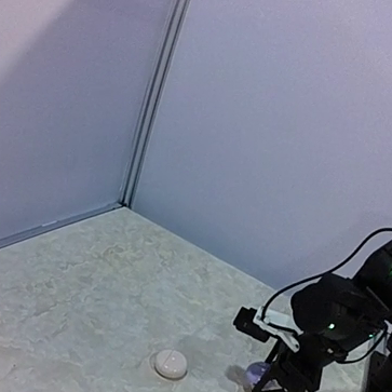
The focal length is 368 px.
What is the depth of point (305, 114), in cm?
74.6
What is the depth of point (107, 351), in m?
0.52
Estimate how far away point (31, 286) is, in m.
0.59
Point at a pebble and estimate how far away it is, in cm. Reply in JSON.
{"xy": [171, 363], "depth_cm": 51.5}
